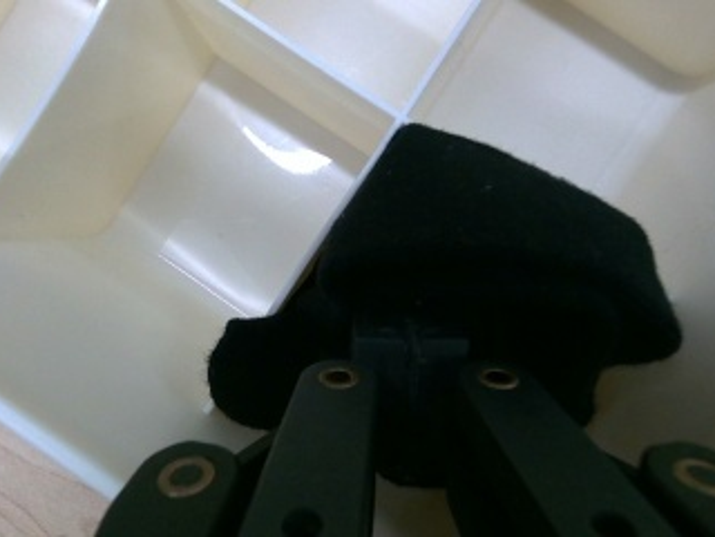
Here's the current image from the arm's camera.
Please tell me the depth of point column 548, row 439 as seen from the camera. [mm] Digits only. 58
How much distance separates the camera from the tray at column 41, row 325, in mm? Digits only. 81
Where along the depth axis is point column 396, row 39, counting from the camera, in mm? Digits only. 132
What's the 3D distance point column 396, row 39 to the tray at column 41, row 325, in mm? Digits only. 109
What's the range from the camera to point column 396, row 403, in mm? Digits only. 79
